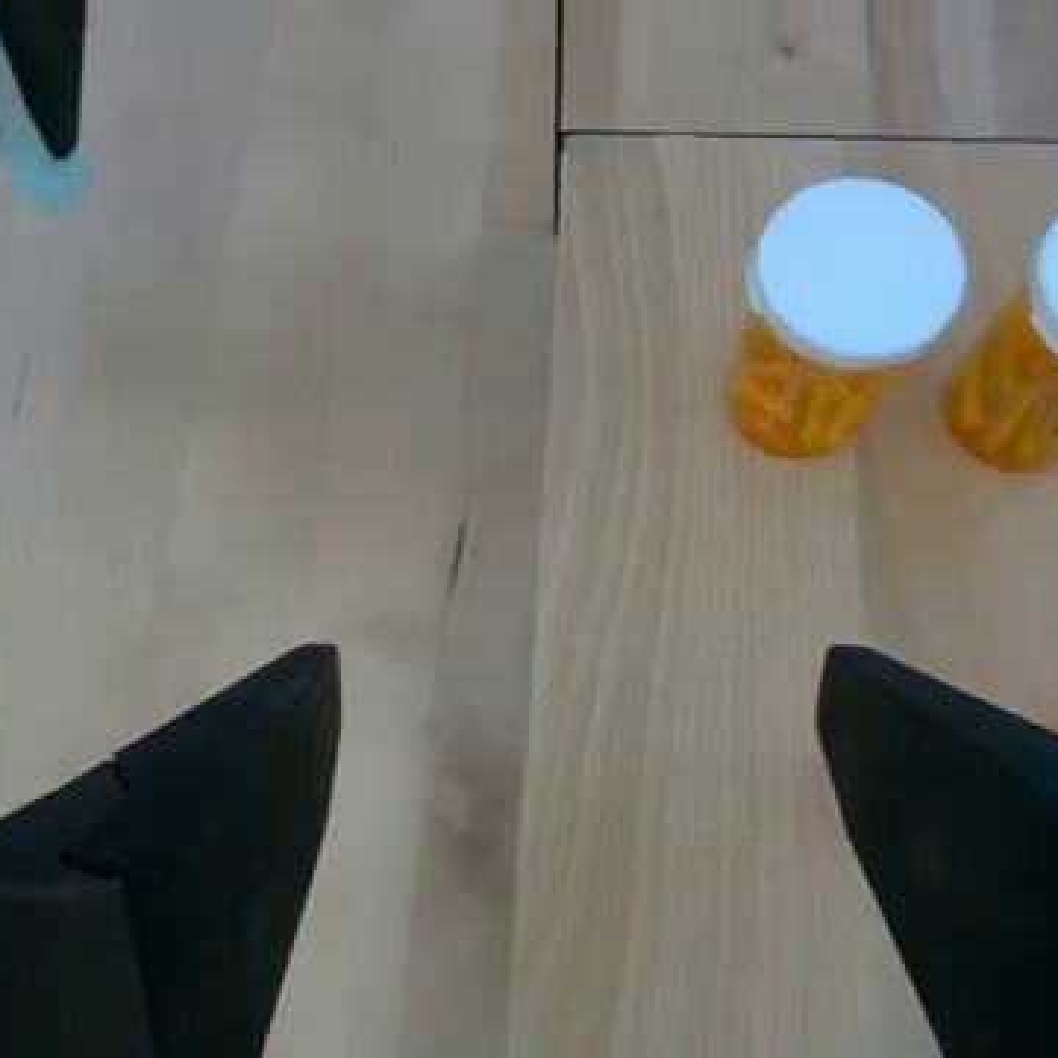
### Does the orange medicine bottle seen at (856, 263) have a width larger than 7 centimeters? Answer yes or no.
no

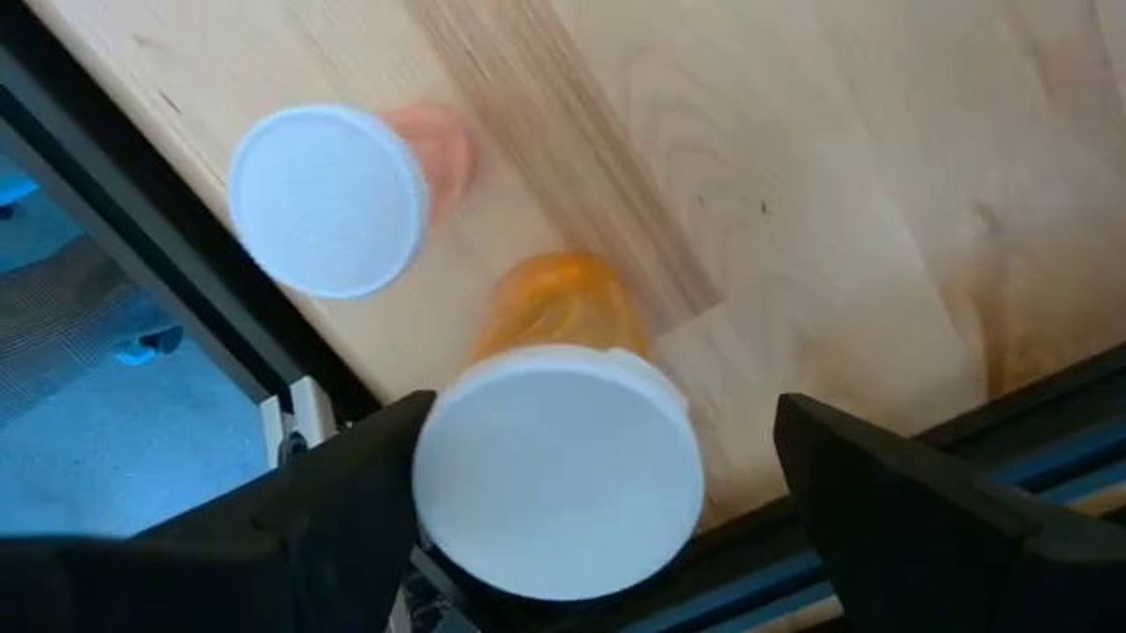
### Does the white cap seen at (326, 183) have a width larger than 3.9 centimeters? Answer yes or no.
no

